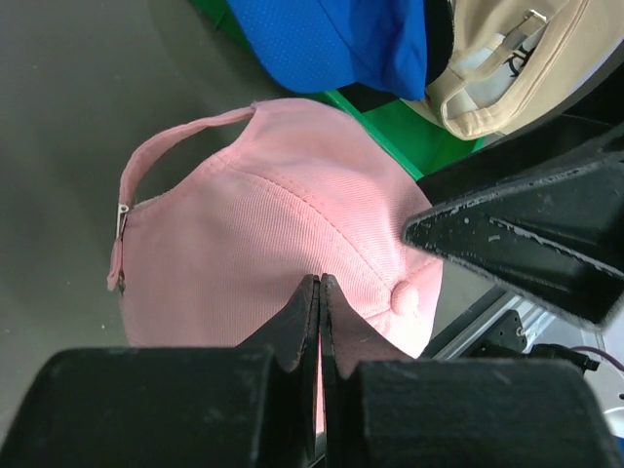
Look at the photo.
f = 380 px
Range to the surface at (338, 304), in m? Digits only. 0.109
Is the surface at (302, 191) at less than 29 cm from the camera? Yes
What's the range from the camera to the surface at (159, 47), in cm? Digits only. 33.8
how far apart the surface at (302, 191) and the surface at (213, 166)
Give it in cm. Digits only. 4.8
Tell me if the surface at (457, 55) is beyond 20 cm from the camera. Yes
